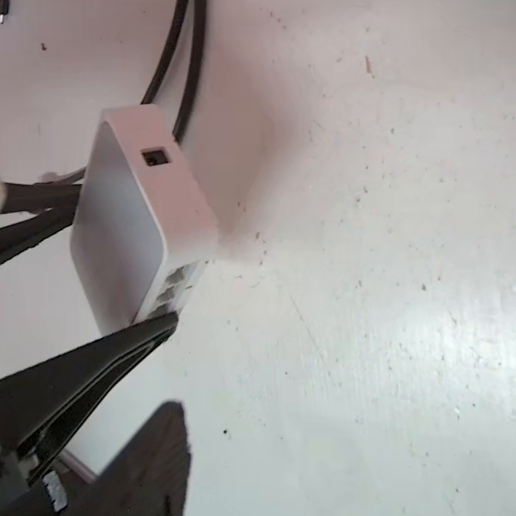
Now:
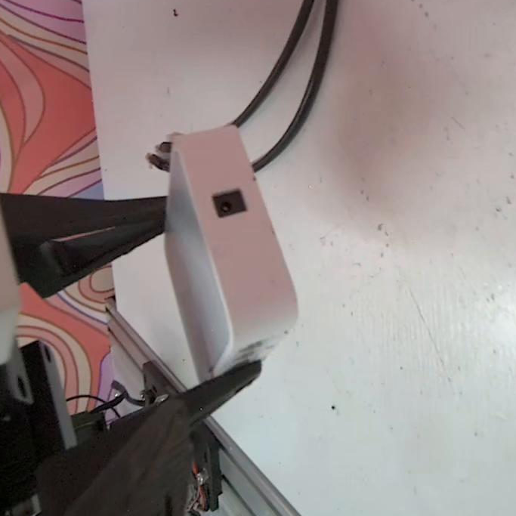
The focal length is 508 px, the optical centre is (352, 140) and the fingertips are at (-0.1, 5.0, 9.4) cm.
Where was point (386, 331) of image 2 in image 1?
[270, 339]
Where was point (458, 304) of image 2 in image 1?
[332, 297]
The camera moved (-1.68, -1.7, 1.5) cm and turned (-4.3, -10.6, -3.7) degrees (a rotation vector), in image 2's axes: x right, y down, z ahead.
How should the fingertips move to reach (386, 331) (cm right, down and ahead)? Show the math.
Same point in image 1: (270, 339)
Lens distortion: small
Without the rotation = (270, 339) rotated by (4.3, 10.6, 3.7) degrees = (355, 291)
Shift in y = 291 - 331 = -40 px
Pixels from centre = 291 - 140 = 151 px
Depth = (focal length * move down - pixels from centre * move ahead) / shift = (508 * (-1.7) - 151 * 1.5) / (-40) = (-863.6 - 226.5) / (-40) = -1090.1 / (-40) = 27.3 cm
Right of the camera ≈ 1.8 cm
Down from the camera ≈ 9.6 cm
Offset = (right, down, depth) - fingertips = (1.8, 9.6, 27.3) - (-0.1, 5.0, 9.4) = (1.9, 4.6, 17.9) cm
Between the fingers? no
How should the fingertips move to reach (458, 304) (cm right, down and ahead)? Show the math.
Same point in image 1: (332, 297)
Lens distortion: small
Without the rotation = (332, 297) rotated by (4.3, 10.6, 3.7) degrees = (417, 259)
Shift in y = 259 - 304 = -45 px
Pixels from centre = 259 - 140 = 119 px
Depth = (focal length * move down - pixels from centre * move ahead) / shift = (508 * (-1.7) - 119 * 1.5) / (-45) = (-863.6 - 178.5) / (-45) = -1042.1 / (-45) = 23.2 cm
Right of the camera ≈ 4.9 cm
Down from the camera ≈ 7.0 cm
Offset = (right, down, depth) - fingertips = (4.9, 7.0, 23.2) - (-0.1, 5.0, 9.4) = (5.0, 2.0, 13.8) cm
Between the fingers? no
